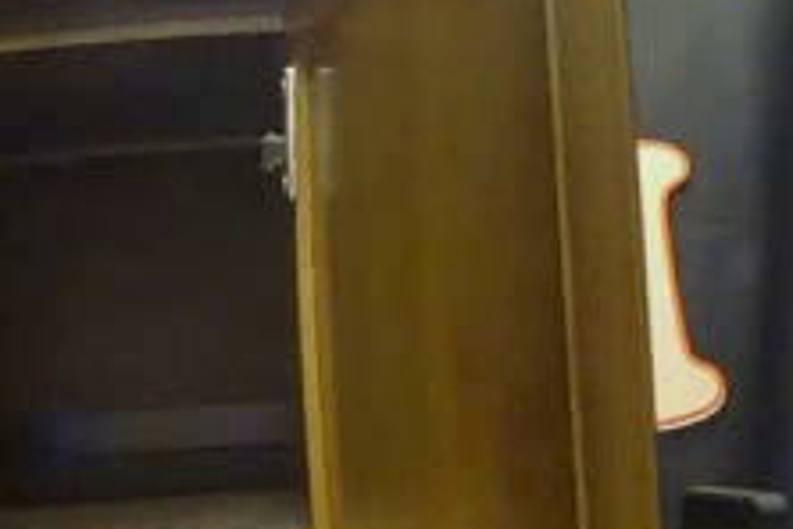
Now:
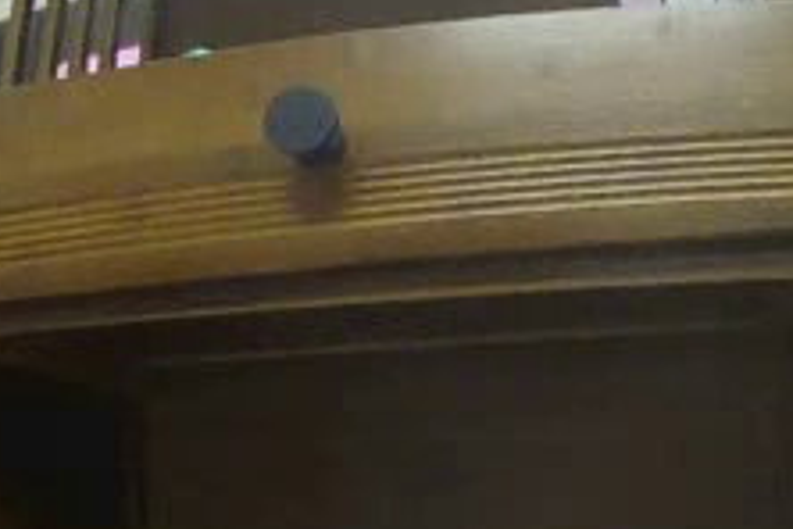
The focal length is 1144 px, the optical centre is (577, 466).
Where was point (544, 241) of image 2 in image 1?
out of view
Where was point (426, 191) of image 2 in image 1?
out of view
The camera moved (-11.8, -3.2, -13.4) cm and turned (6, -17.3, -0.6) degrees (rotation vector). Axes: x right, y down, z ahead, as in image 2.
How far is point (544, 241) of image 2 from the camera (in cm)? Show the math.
Same point in image 1: out of view, so can't triangulate
Estimated depth ≈ 54.8 cm
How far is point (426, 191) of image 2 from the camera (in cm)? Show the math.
Same point in image 1: out of view, so can't triangulate
Estimated depth ≈ 55.5 cm
